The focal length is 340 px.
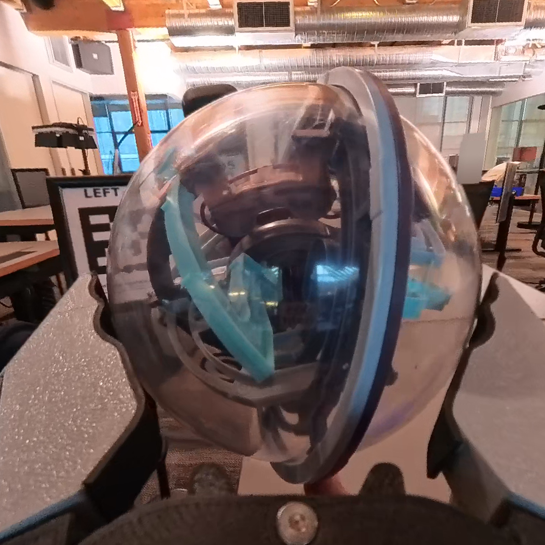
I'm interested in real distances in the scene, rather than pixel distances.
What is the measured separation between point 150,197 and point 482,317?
0.110 metres

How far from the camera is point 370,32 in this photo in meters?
4.274

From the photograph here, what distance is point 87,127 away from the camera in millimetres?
2035

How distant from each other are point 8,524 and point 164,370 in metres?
0.059

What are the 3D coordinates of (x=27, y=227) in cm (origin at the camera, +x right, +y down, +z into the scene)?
(-139.9, -25.2, 207.9)

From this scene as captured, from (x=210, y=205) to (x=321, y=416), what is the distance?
0.236 feet

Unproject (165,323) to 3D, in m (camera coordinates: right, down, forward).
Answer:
(-0.034, 0.016, 0.110)

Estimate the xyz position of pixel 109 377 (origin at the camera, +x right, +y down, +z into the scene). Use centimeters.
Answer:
(-3.7, 2.4, 7.9)

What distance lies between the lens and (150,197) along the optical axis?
0.380 ft

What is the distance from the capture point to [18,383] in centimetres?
7.9

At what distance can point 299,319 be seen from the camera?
0.322 feet

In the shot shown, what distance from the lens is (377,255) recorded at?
0.080 m

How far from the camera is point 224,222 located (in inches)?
4.25

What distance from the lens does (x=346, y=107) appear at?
4.05 inches

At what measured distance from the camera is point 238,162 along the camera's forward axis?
11.0 centimetres
